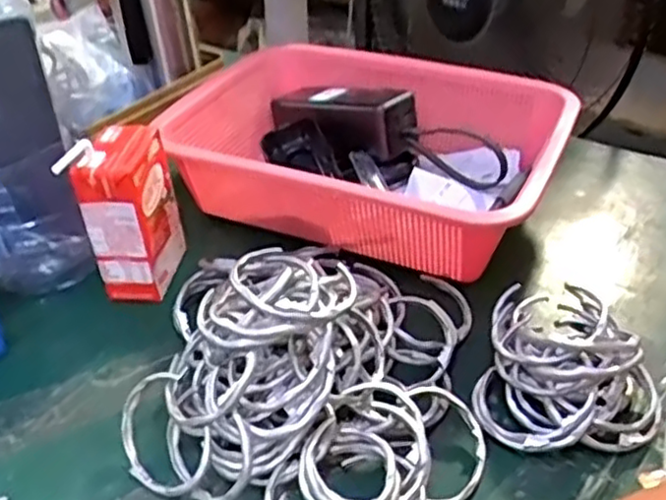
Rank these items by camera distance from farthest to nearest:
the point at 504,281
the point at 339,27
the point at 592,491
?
the point at 339,27 → the point at 504,281 → the point at 592,491

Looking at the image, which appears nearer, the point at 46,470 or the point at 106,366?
the point at 46,470

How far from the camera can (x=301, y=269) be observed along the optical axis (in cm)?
38.8

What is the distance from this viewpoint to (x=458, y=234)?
45.6 centimetres

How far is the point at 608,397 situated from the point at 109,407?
0.966 ft

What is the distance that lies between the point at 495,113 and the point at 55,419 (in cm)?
41.5

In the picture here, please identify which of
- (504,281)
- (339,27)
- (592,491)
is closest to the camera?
(592,491)

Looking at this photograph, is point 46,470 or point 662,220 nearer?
point 46,470

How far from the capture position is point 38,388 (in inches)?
17.47

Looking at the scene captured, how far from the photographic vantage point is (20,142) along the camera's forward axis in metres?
0.495

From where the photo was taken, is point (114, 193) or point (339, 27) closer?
point (114, 193)

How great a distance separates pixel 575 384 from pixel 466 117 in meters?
0.313

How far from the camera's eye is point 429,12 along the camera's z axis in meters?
0.798

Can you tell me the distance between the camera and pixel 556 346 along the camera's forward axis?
0.393 meters

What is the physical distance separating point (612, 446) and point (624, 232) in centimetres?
21.6

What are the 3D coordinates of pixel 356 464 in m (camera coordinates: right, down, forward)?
(0.013, 0.118, 0.387)

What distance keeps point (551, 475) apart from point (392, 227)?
187 mm

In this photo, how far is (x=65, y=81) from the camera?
0.657 m

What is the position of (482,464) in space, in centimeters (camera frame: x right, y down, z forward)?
(8.0, 11.5, 37.6)

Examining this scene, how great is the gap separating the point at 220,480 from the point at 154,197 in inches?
7.99

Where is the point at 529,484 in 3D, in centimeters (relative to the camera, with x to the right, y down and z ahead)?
(10.6, 12.6, 37.7)

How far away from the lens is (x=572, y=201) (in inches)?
22.90

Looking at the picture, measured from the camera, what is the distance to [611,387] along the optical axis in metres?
0.396
